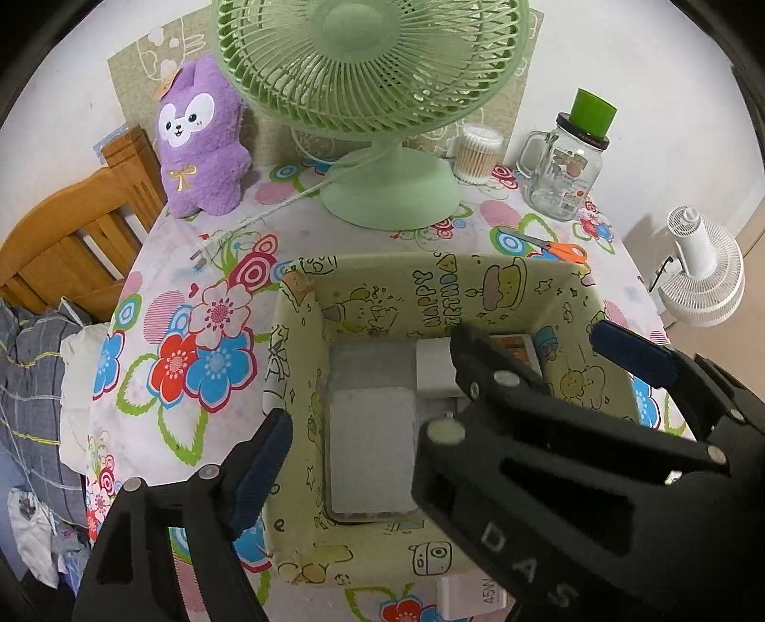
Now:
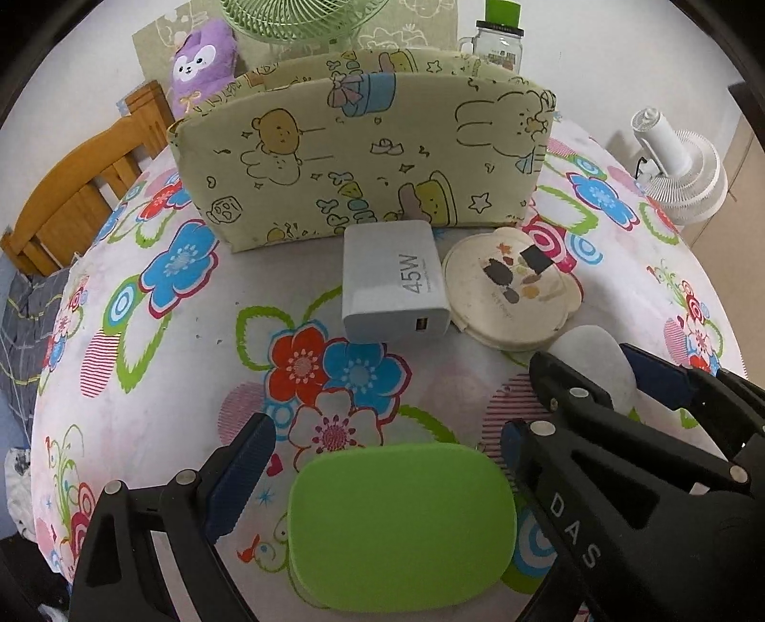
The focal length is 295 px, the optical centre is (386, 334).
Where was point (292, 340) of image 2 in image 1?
[397, 607]
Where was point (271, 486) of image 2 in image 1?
out of view
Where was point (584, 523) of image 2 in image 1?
on the gripper
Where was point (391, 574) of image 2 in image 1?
out of view
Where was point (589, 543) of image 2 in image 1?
on the gripper
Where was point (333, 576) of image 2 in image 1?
out of view
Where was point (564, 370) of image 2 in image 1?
on the gripper
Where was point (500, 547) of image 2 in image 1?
out of view
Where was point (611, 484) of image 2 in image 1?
on the gripper
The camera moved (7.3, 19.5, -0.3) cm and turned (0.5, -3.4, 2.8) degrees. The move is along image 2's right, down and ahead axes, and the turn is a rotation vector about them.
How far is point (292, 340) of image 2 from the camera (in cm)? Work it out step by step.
Same point in image 1: (397, 607)
Lens distortion: too large to triangulate
Estimated depth ≈ 14.4 cm
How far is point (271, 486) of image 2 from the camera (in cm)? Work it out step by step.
Same point in image 1: out of view, so can't triangulate
Estimated depth ≈ 11.1 cm
